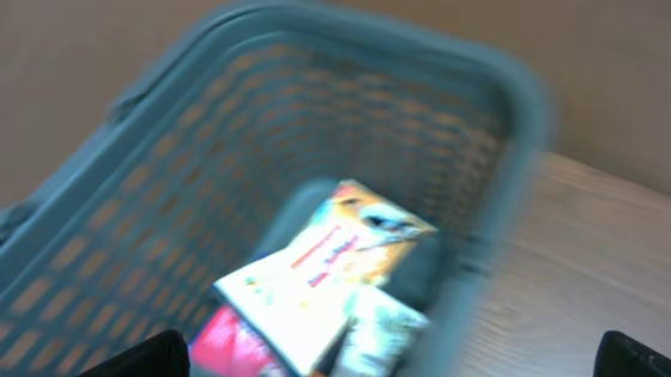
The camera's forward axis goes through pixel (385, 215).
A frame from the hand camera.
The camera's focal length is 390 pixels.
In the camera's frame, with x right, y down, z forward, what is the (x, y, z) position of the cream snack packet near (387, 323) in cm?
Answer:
[0.3, 11.9, 42.7]
